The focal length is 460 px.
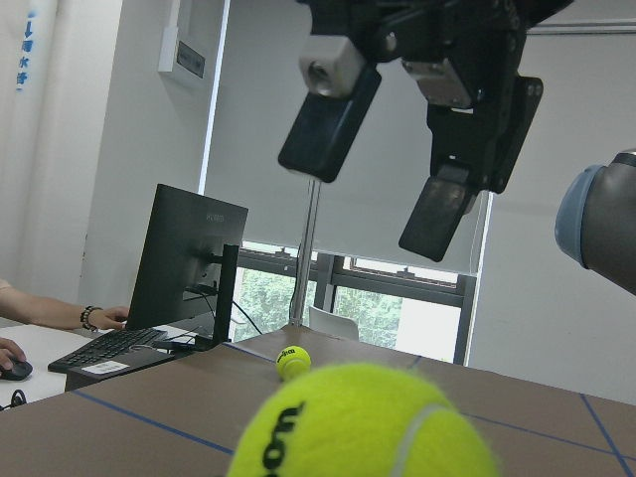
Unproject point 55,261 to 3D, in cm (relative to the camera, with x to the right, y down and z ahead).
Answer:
(-118.6, 9.7, 207.8)

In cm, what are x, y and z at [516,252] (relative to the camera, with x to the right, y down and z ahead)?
(96.5, 6.1, 224.8)

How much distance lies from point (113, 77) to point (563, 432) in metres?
2.154

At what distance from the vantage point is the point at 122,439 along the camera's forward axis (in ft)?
1.878

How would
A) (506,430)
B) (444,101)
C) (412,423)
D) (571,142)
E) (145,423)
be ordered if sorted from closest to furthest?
1. (412,423)
2. (444,101)
3. (145,423)
4. (506,430)
5. (571,142)

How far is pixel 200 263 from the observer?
46.79 inches

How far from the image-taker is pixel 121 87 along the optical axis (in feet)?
7.023

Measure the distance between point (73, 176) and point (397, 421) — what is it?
229.4cm

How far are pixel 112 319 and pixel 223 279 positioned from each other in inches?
16.35

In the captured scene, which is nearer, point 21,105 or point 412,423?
point 412,423

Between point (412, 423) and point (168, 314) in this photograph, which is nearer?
point (412, 423)

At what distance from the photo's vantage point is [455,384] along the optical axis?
3.428 ft

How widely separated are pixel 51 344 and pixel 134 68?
1.488 meters

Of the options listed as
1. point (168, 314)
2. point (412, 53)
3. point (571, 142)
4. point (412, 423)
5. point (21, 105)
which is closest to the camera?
point (412, 423)

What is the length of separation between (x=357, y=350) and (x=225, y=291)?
1.246ft

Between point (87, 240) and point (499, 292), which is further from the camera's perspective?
point (499, 292)

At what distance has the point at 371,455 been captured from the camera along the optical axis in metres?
0.090

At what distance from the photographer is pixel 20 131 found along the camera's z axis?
2.052 m

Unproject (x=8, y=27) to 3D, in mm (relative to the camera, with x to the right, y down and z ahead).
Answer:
(-1367, -941, 2020)

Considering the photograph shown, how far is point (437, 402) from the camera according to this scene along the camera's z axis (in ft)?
0.349

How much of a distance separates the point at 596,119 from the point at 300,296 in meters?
1.751

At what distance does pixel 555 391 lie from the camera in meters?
1.121

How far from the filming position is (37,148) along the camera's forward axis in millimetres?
2109
